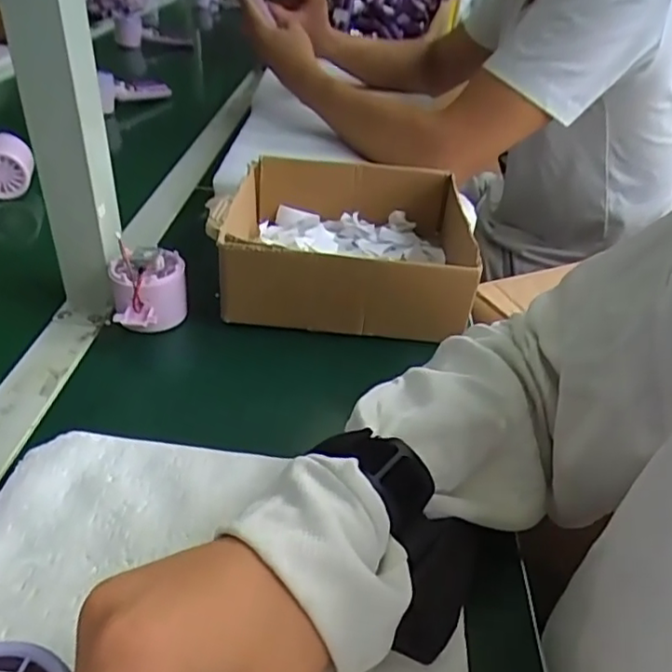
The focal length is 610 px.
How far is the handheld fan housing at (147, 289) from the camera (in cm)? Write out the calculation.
Opposite edges: (147, 247), (147, 333)
Real size ≈ 6.7 cm
Size in pixels = 333 − 247 = 86 px
Distance from the camera = focal length × real size / size in pixels = 610 × 6.7 / 86 = 47.5 cm
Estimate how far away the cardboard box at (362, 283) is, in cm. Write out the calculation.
Opposite edges: (217, 236), (481, 260)
Real size ≈ 24.3 cm
Size in pixels = √((481 − 217)² + (260 − 236)²) = 265 px
Distance from the camera = focal length × real size / size in pixels = 610 × 24.3 / 265 = 55.9 cm
